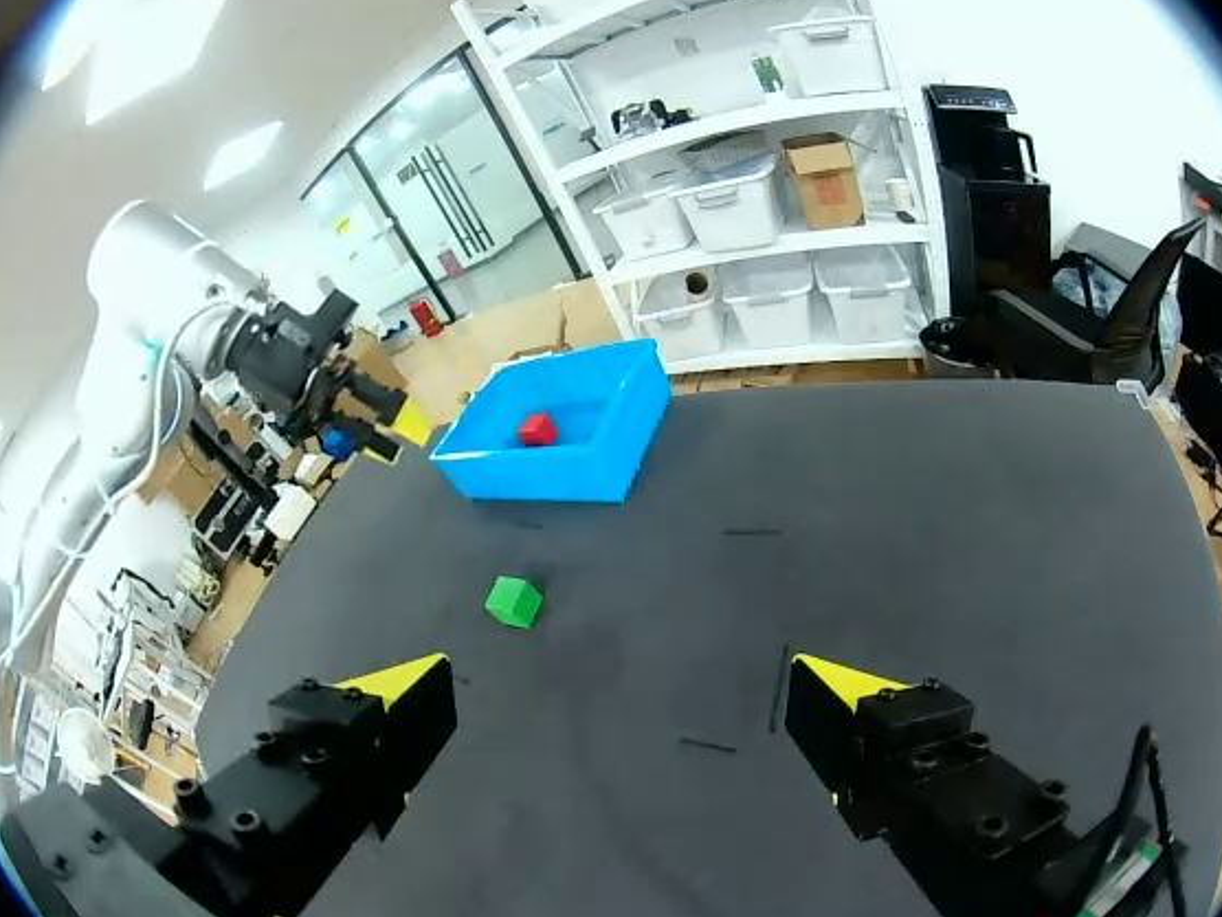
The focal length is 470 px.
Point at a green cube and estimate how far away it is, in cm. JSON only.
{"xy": [513, 601], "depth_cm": 34.8}
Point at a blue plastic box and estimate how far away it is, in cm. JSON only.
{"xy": [587, 462], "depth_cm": 38.3}
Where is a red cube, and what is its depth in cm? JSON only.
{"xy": [537, 432], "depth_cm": 50.0}
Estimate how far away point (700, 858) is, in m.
0.200
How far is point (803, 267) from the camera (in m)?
1.348
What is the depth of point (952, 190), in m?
0.926
